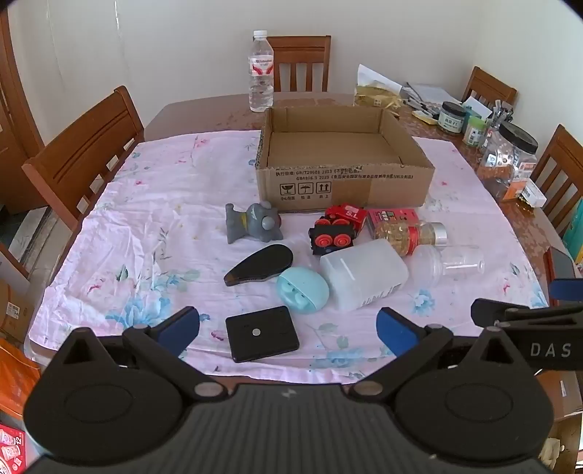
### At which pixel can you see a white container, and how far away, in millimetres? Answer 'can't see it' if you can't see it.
(364, 274), 270 mm

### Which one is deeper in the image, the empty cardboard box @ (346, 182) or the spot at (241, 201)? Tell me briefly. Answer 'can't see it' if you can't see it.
The spot at (241, 201), I'd say.

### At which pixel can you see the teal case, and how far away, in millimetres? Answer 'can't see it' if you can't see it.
(302, 290), 281 mm

